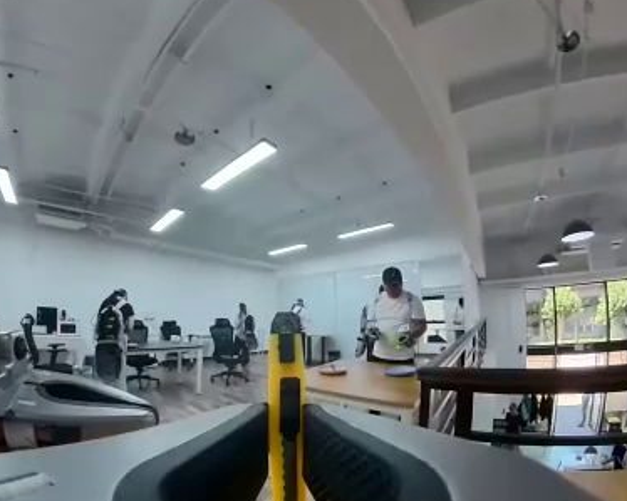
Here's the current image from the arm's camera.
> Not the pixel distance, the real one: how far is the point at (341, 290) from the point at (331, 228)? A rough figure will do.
159cm
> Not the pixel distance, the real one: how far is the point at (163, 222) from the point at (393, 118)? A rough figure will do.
405cm
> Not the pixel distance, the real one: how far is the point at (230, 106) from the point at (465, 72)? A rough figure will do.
278cm
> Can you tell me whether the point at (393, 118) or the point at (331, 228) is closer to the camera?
The point at (393, 118)
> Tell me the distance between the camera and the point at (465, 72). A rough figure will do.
247cm
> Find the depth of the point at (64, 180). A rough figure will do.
316cm
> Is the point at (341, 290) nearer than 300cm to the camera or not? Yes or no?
No
